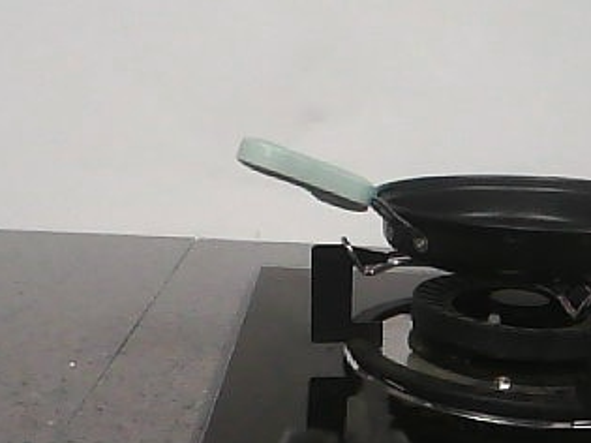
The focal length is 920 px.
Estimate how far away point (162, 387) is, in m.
0.442
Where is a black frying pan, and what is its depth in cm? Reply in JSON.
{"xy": [580, 237], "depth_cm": 38.7}
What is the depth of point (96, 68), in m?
0.706
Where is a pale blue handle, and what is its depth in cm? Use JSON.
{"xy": [338, 186], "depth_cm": 39.8}
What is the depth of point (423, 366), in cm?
44.2
